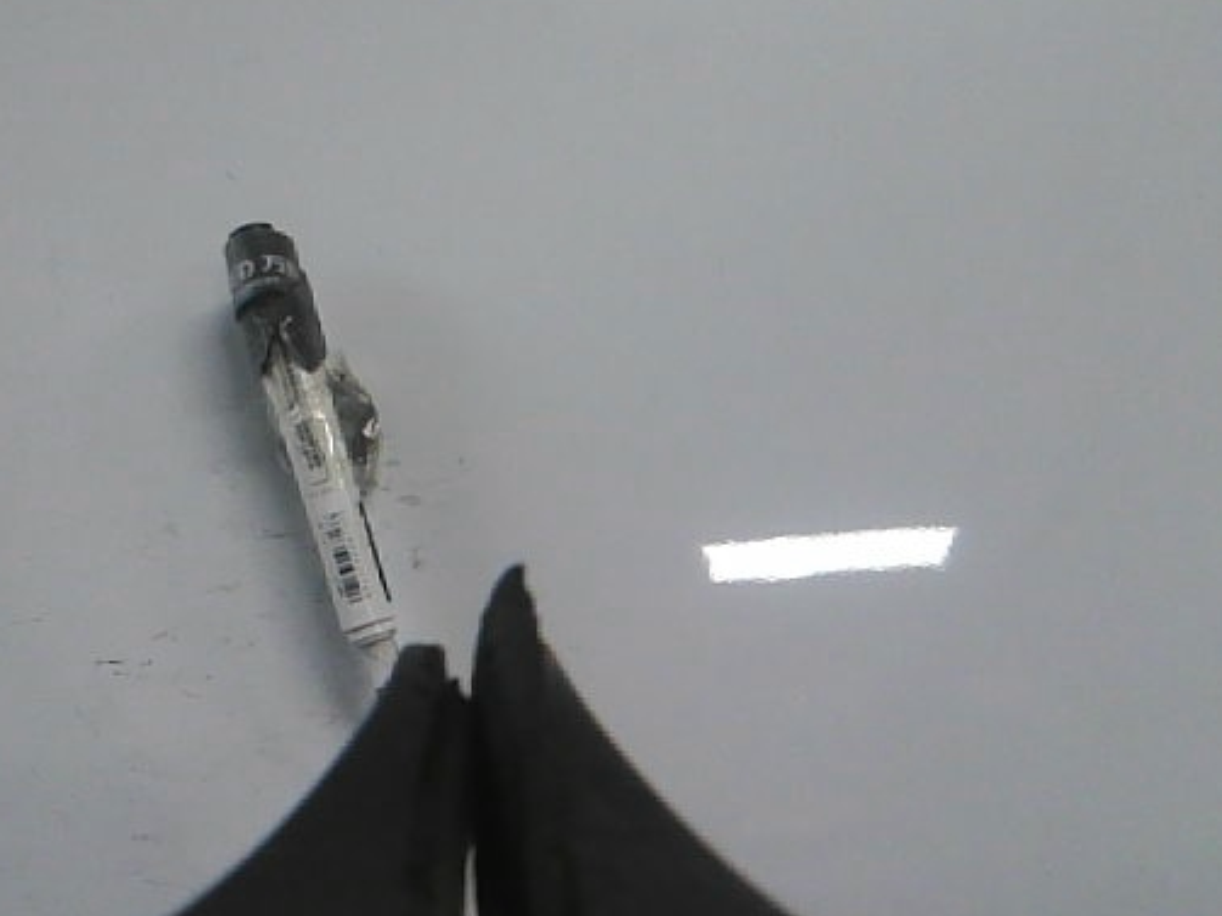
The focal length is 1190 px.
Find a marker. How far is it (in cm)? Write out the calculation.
Pixel: (270, 290)
Edges: (257, 224), (394, 634)
Apparent size = √((394 − 257)² + (634 − 224)²) = 432 px
Real size ≈ 11.7 cm
Depth = focal length × real size / apparent size = 1190 × 11.7 / 432 = 32.2 cm
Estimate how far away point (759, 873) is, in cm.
31.6
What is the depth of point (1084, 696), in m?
0.323
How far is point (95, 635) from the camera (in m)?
0.329
